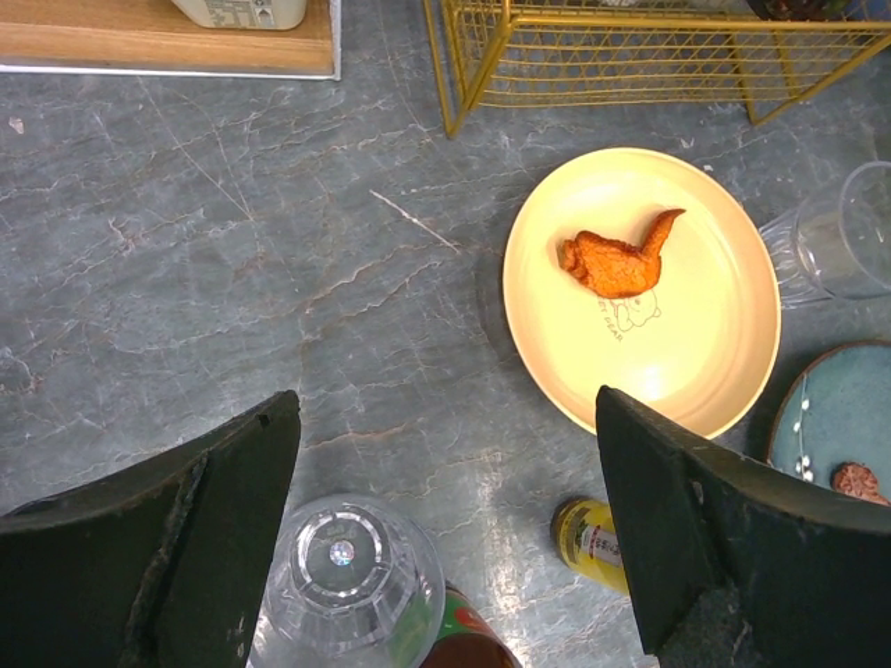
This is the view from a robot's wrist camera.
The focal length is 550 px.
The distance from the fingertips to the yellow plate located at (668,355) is 267mm.
